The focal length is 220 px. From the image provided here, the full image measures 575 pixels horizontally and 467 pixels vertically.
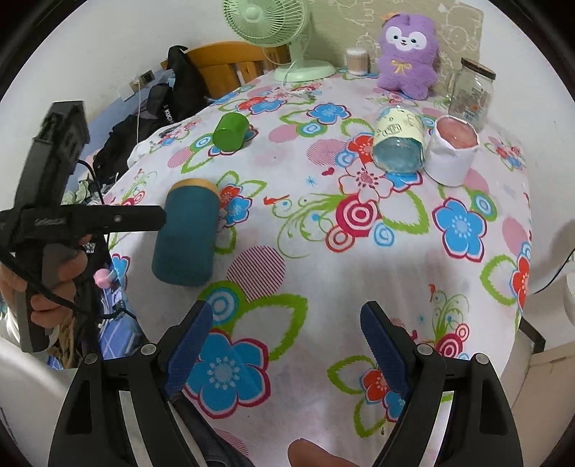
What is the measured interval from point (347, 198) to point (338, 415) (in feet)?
0.716

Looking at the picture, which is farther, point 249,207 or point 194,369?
point 249,207

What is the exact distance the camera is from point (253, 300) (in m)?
0.203

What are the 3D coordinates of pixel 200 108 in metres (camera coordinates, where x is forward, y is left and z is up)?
(0.883, 0.422, 0.678)

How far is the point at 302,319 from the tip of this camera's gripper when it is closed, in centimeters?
6.5

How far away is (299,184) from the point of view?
261mm

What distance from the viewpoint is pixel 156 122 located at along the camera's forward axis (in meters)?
0.812

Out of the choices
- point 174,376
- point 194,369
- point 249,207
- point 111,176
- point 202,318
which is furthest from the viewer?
point 111,176

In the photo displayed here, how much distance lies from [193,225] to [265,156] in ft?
0.524

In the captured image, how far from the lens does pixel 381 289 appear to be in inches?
7.24

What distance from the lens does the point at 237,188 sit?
27.9 centimetres

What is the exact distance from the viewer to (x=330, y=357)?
16.6 cm

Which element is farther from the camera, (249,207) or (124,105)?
(124,105)

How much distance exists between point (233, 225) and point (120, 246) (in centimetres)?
20.3

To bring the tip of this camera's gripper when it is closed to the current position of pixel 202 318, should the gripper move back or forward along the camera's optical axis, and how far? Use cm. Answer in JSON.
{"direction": "back", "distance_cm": 2.8}

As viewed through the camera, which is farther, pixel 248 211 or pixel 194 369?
pixel 248 211

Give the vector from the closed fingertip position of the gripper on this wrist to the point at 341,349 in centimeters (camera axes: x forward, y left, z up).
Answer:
(3.8, -4.5, -5.0)

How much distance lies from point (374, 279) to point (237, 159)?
254 mm

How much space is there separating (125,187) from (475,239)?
586 millimetres

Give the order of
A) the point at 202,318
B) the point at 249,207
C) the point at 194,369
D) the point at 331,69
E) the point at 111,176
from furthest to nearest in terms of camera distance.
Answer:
the point at 111,176
the point at 331,69
the point at 249,207
the point at 194,369
the point at 202,318

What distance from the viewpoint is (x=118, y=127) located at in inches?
32.87

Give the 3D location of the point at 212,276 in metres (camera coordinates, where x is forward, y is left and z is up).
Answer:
(0.223, 0.077, -0.033)

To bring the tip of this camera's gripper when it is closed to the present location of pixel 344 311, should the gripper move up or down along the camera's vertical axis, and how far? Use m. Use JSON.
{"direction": "down", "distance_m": 0.020}

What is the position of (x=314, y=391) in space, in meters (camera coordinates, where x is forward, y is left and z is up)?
(0.154, -0.023, -0.121)

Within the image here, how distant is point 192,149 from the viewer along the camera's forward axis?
36.0cm

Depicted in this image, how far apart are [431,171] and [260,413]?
321mm

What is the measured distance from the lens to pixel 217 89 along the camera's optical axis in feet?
2.741
